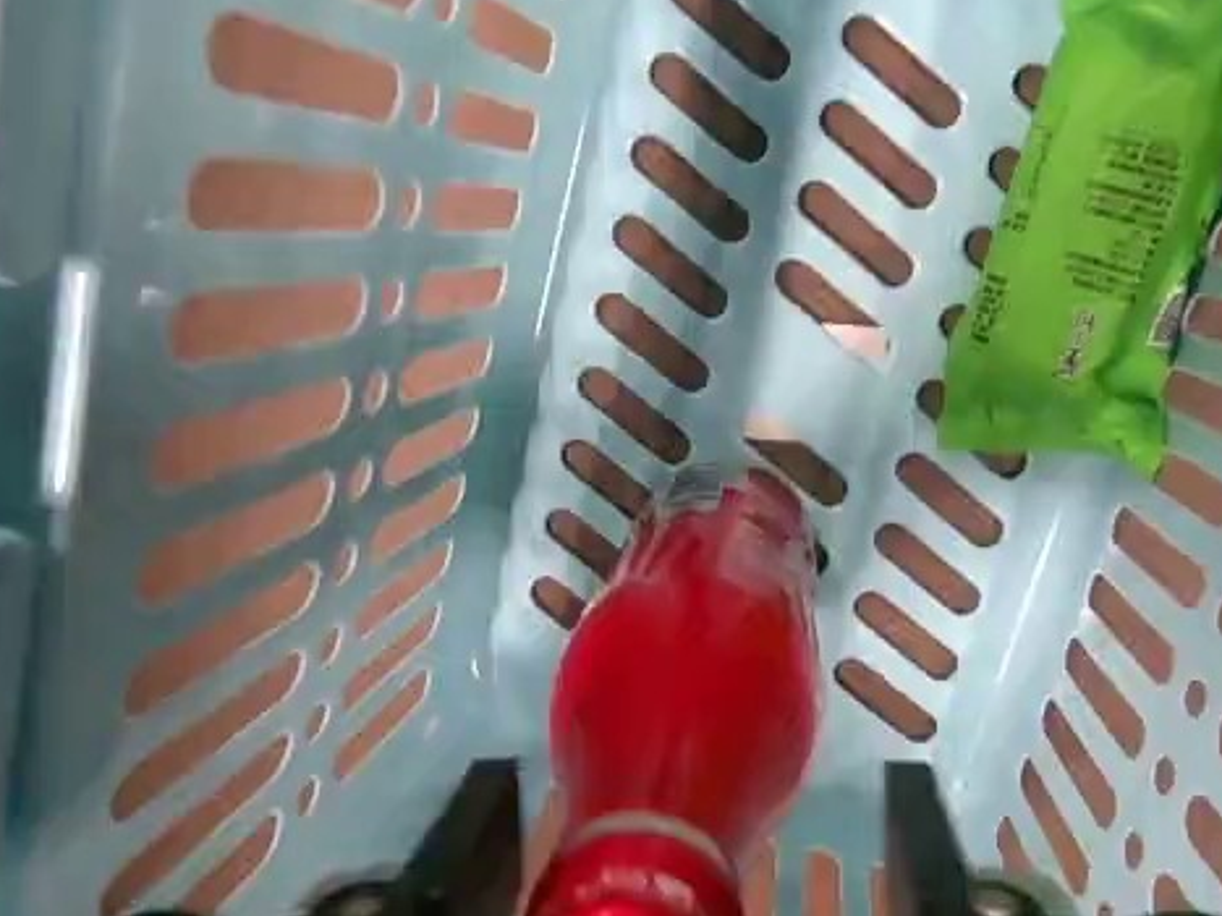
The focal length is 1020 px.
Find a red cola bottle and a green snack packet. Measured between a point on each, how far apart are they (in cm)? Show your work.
Red cola bottle: pixel (684, 728), depth: about 15.4 cm
Green snack packet: pixel (1113, 215), depth: about 22.9 cm
Gap in the image plane: about 13.2 cm
Depth gap = 22.9 - 15.4 = 7.5 cm
Total distance = sqrt(gap in the image plane^2 + depth gap^2) = sqrt(13.2^2 + 7.5^2) = 15.2 cm
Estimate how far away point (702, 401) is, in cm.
28.8
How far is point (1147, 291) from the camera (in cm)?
23.1
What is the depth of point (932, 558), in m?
0.30
